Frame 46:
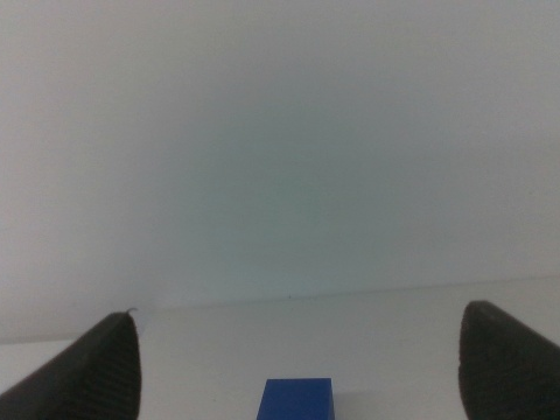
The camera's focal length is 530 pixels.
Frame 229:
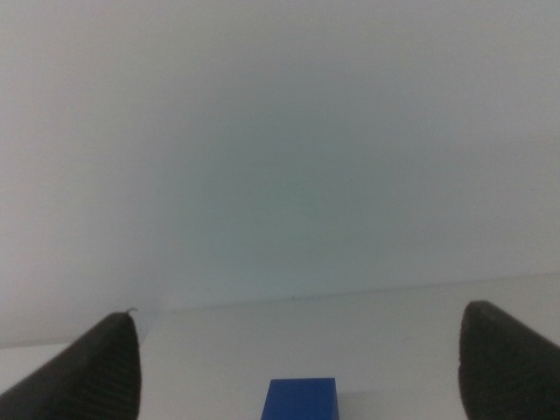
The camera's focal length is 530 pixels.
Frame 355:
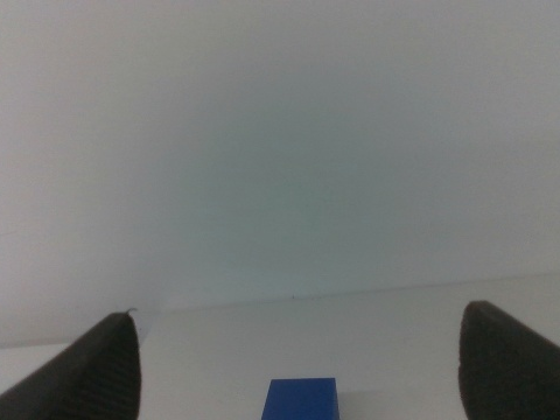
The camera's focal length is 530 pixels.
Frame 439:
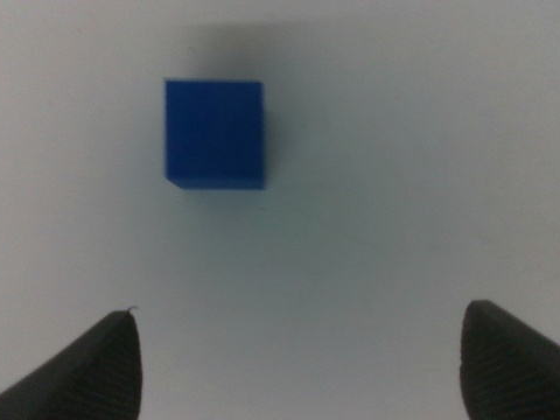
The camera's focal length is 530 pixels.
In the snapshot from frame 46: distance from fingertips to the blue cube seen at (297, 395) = 11 in.
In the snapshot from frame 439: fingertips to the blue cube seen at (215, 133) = Left 1 in, up 1 in, forward 6 in.
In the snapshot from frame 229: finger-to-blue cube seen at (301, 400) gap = 11 in.
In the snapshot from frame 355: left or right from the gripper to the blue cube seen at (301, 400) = Right.
